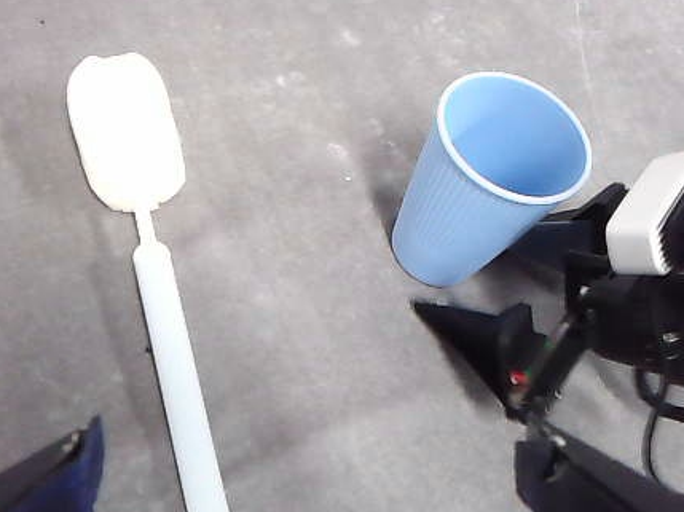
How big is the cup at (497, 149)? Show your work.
Physical size ≈ 11.8 cm
Opposite edges: (392, 236), (559, 100)
Size in the image = √((559 − 392)² + (236 − 100)²) = 215 px
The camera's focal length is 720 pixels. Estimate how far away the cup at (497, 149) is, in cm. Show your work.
Depth = focal length × physical size / size in the image = 720 × 11.8 / 215 = 39.5 cm
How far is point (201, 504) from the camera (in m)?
0.333
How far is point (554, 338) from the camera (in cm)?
34.7
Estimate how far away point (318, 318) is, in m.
0.413
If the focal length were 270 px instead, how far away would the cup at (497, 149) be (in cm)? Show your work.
Depth = focal length × physical size / size in the image = 270 × 11.8 / 215 = 14.8 cm
